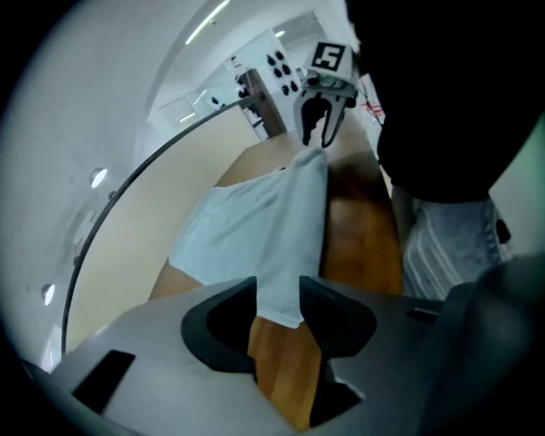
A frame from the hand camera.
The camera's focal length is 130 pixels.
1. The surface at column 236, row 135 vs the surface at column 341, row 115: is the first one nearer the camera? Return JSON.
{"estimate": false}
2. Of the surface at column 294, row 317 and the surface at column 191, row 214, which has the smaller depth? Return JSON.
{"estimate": "surface at column 294, row 317"}
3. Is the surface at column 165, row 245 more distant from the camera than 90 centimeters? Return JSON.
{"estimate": false}
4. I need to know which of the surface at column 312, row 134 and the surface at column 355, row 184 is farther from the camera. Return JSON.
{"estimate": "surface at column 312, row 134"}
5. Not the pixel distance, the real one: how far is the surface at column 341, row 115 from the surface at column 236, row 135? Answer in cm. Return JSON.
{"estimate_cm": 63.7}
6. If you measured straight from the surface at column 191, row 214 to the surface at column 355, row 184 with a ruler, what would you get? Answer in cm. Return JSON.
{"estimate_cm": 53.9}
